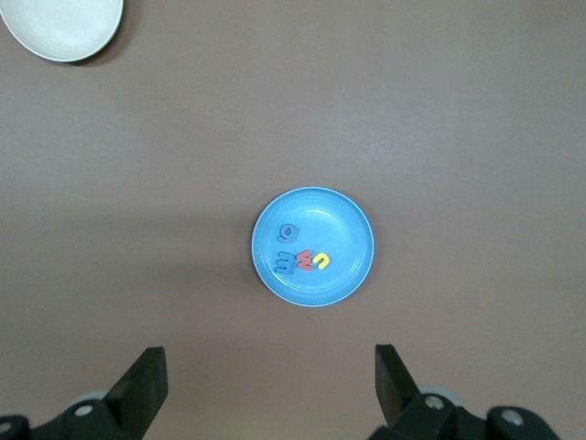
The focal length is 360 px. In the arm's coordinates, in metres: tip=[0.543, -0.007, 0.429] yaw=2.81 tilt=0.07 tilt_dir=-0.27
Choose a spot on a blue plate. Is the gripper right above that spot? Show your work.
Blue plate: pixel (312, 236)
Where the gripper would land: (303, 226)
Gap right in the image ≈ 0.015 m
Gap up in the image ≈ -0.016 m
Image right, in the arm's axes = (cos(yaw), sin(yaw)) = (cos(2.81), sin(2.81)) = (-0.946, 0.326)
Image up, in the arm's axes = (-sin(yaw), cos(yaw)) = (-0.326, -0.946)
Move = gap right · image right + gap up · image up = 0.015 · (-0.946, 0.326) + (-0.016) · (-0.326, -0.946) = (-0.009, 0.020) m
New position = tip + move = (0.543, -0.007) + (-0.009, 0.020) = (0.534, 0.013) m
Length of the move = √((-0.009)² + 0.020²) = 0.022 m
Lined up (within 0.02 m)? 0.022 ≥ 0.02, so no
